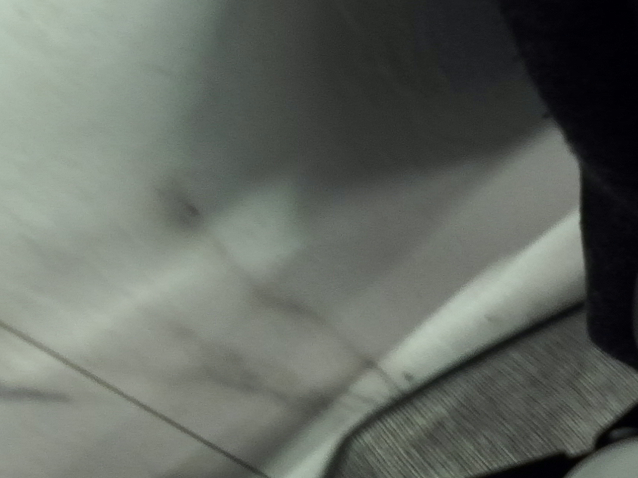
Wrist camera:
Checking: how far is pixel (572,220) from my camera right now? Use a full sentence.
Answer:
The distance from the camera to pixel (572,220) comes out to 25.9 cm.
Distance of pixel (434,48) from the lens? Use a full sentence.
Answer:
From the viewpoint of this photo, pixel (434,48) is 17.4 cm away.
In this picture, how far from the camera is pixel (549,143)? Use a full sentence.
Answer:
Looking through the camera, pixel (549,143) is about 22.2 cm away.
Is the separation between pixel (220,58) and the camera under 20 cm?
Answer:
yes
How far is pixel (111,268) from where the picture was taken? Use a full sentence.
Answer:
In this image, the depth of pixel (111,268) is roughly 16.4 cm.
